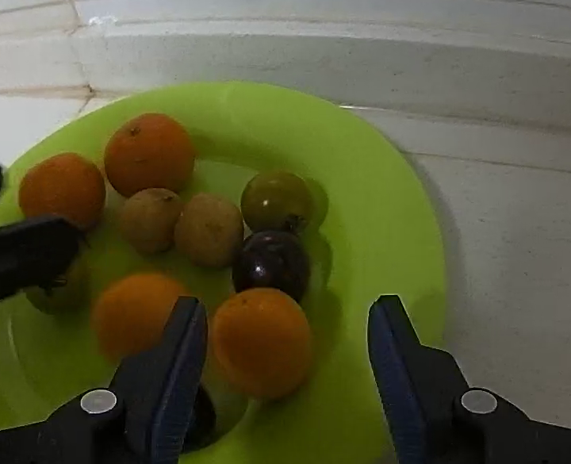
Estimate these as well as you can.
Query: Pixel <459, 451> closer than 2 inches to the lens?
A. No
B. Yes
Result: A. No
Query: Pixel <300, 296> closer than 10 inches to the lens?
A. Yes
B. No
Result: A. Yes
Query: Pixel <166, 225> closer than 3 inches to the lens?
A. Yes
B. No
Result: B. No
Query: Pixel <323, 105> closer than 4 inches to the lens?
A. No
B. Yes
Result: A. No
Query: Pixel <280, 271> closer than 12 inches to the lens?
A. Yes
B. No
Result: A. Yes
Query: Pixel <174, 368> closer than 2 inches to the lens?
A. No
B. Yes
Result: A. No
